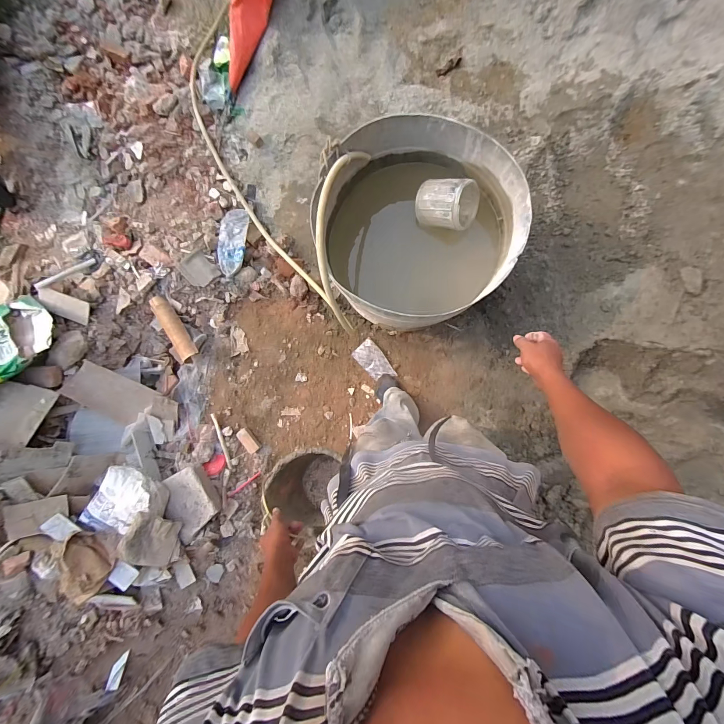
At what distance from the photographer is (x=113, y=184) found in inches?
56.41

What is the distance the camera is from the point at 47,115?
4.827 feet

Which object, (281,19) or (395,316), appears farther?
(281,19)

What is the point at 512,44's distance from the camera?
4.013ft

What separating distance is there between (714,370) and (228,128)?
78.47 inches

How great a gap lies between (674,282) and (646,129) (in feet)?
1.844

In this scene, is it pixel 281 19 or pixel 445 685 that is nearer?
pixel 445 685

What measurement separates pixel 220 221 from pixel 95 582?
4.659 ft

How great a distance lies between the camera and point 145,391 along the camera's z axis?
137.3cm

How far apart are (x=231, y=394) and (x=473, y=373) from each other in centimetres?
101.3

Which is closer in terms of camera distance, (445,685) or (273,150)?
(445,685)

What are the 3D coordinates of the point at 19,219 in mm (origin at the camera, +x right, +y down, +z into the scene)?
(-1545, -642, 1486)

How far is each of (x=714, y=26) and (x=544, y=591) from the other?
1.909m

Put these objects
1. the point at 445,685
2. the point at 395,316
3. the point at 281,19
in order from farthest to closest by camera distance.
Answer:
the point at 281,19 → the point at 395,316 → the point at 445,685

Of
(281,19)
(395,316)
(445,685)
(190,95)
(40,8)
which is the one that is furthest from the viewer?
(40,8)

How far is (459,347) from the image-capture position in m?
1.271

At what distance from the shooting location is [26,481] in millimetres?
1164

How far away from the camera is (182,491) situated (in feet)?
4.320

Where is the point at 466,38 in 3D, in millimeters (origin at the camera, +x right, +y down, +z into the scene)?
(397, -1222, 1246)

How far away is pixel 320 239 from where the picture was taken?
34.87 inches

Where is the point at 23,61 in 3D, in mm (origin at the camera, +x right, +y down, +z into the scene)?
(-1523, -1351, 1482)

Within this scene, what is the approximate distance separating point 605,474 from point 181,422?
148.6cm

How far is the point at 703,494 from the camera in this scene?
123.5 cm
